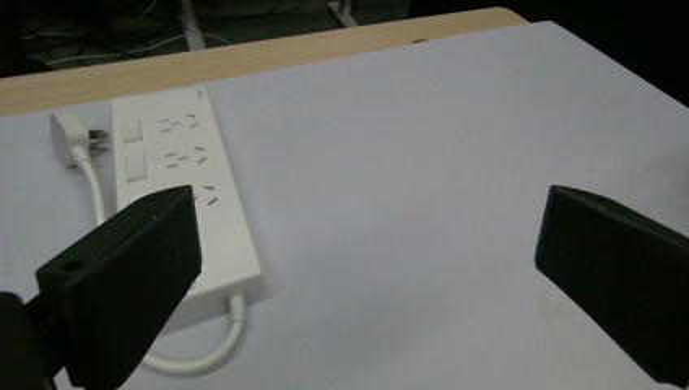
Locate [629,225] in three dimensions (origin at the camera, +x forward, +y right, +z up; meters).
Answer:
(0.070, 0.057, -0.006)

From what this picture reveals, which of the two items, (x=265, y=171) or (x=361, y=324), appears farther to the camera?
(x=265, y=171)

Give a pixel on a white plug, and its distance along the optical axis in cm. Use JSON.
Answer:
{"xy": [69, 135], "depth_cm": 27.6}

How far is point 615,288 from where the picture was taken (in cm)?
7.3

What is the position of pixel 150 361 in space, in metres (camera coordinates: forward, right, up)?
(0.211, -0.117, -0.101)

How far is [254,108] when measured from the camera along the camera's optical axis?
0.368 metres

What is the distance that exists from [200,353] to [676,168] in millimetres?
505

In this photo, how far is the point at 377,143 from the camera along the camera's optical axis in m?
0.354

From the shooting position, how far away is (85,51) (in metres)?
1.371

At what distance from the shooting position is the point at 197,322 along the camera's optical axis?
0.765ft

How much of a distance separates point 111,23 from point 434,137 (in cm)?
165.8

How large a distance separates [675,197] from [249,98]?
1.481 feet

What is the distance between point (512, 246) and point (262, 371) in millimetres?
216

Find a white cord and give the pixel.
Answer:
(215, 359)

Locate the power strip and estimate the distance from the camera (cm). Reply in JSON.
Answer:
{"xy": [223, 238], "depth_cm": 24.7}

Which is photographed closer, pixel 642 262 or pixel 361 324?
pixel 642 262

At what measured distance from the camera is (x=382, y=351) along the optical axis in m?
0.234

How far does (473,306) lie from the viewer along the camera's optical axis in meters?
0.258

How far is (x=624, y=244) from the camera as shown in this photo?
70 mm

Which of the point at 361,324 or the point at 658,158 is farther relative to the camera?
the point at 658,158
